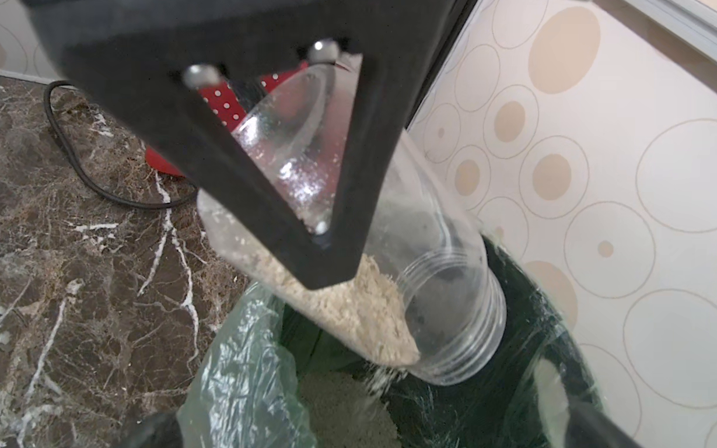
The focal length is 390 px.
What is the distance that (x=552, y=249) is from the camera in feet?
1.669

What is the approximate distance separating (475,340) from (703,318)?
1.131 ft

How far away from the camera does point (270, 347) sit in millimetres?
165

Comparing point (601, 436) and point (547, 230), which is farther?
point (547, 230)

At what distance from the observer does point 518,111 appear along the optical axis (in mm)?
563

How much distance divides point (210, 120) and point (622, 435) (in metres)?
0.100

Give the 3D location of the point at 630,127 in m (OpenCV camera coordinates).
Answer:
(0.307, -0.102, 0.425)

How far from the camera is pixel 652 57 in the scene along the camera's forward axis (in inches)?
15.97

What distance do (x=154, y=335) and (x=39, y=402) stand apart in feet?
0.303

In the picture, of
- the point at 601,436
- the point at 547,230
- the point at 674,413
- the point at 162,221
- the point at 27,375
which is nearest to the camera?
the point at 601,436

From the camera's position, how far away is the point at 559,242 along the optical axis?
501mm

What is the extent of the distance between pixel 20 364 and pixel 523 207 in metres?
0.574

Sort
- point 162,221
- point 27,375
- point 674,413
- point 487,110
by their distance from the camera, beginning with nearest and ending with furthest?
point 27,375 → point 674,413 → point 162,221 → point 487,110

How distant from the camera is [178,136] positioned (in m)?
0.073

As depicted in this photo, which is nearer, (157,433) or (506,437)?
(157,433)

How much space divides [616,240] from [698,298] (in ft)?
0.297

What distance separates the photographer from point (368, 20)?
0.215ft

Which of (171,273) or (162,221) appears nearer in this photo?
(171,273)

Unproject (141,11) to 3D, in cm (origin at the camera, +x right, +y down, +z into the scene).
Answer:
(-3.2, -2.9, 5.7)

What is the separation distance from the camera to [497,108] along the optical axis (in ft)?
1.966

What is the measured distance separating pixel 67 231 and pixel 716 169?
652 millimetres

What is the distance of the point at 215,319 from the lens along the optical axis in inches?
17.01

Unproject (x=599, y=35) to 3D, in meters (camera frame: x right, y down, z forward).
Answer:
(0.296, -0.216, 0.459)
